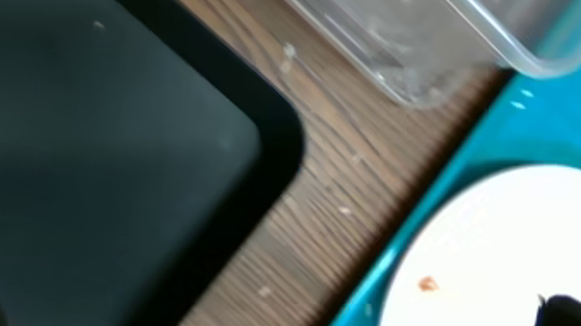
1. Determine whether pixel (161,43) or pixel (520,292) is closer to the camera. Answer in JSON.
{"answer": "pixel (161,43)"}
2. how far is it pixel (269,279) to pixel (55,64)
(in mm) Answer in JSON.
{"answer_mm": 141}
3. If you stretched a string from pixel (520,292) straight to pixel (161,43), how long would it be (mm)? Answer in JSON.
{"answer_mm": 231}
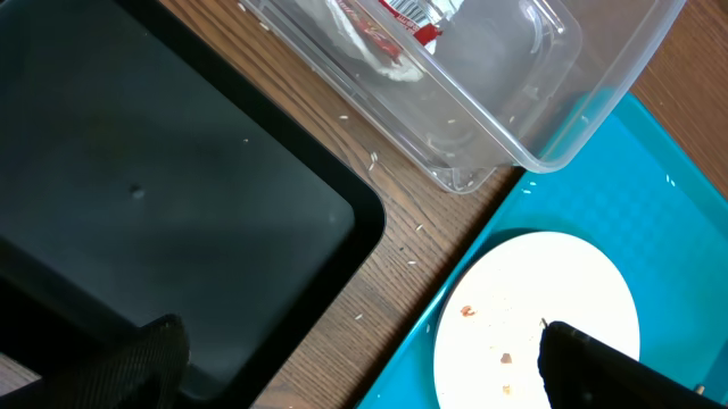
4. how far is it pixel (256,174) to pixel (309,201)
(in mm) Answer in JSON.
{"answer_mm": 40}
5. If you stretched a string from pixel (290,294) straight to pixel (137,230), how long would it be (mm)? Answer in JSON.
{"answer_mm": 106}
